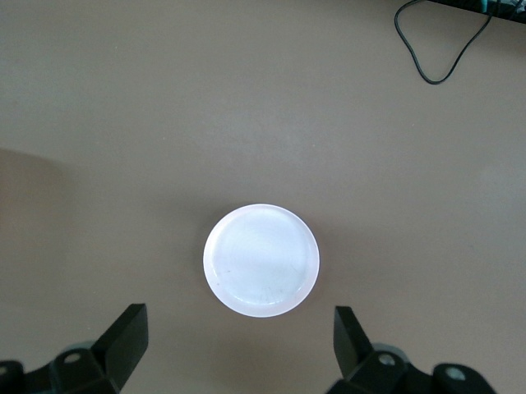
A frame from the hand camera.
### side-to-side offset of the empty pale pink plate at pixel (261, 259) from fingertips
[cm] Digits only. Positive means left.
-0.9

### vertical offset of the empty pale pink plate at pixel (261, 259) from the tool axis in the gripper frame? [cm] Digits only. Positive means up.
-8.2

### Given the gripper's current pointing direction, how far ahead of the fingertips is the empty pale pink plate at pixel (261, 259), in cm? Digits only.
35.0

